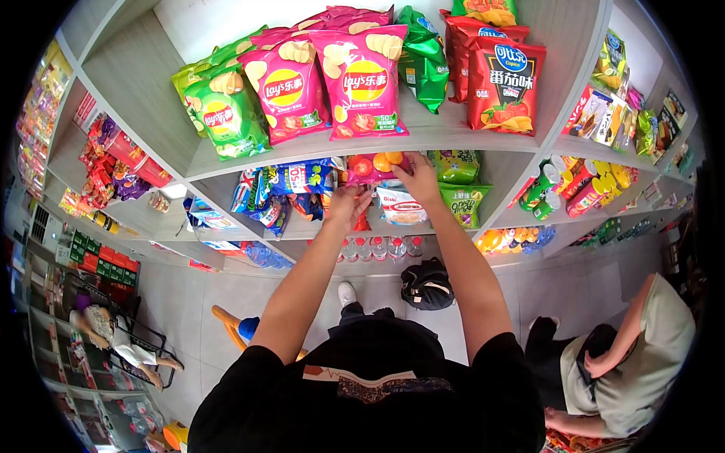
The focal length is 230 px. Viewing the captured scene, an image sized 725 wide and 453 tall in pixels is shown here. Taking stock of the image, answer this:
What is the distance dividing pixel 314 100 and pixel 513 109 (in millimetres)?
337

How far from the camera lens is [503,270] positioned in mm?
1298

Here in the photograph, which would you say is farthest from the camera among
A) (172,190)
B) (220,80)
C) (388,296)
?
(388,296)

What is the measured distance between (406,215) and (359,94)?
17.05 inches

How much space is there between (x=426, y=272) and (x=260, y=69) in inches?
41.37

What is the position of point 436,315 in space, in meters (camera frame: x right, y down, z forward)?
(0.455, 0.569, 1.232)

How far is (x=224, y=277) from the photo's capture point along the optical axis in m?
1.502

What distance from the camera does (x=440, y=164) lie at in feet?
2.074

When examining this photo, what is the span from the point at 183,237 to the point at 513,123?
1.267 meters

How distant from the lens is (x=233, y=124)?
329 mm

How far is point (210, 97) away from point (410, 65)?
13.68 inches

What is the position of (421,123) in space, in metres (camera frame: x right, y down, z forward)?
(0.112, -0.173, 0.385)

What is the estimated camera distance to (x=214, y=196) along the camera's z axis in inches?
21.69

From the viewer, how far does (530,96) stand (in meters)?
0.259

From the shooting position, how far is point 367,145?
0.377 metres

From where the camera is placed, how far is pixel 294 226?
809 mm

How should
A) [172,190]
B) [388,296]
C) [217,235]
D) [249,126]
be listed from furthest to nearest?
[388,296]
[172,190]
[217,235]
[249,126]

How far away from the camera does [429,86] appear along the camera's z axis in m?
0.362

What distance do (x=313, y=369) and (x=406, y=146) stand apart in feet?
1.180

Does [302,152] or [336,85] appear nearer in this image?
[336,85]

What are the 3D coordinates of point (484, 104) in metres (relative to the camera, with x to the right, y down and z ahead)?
(0.205, -0.188, 0.303)

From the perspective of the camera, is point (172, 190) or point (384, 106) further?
point (172, 190)

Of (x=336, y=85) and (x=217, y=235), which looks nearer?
(x=336, y=85)
